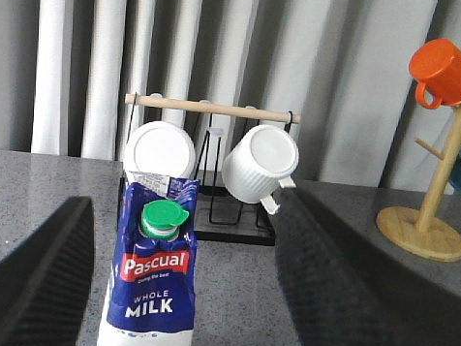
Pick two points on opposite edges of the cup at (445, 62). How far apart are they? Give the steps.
Physical span ≈ 9.5 cm
Opposite edges: (440, 39), (455, 105)
Span in the image = sqrt((455 - 440)^2 + (105 - 39)^2) = 68 px
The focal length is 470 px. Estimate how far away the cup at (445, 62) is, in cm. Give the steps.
Depth = focal length * physical span / span in the image = 470 * 9.5 / 68 = 65.7 cm
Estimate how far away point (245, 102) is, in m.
0.851
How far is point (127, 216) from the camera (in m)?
0.357
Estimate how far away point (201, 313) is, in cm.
52.9
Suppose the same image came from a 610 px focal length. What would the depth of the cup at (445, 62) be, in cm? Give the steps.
Depth = focal length * physical span / span in the image = 610 * 9.5 / 68 = 85.2 cm
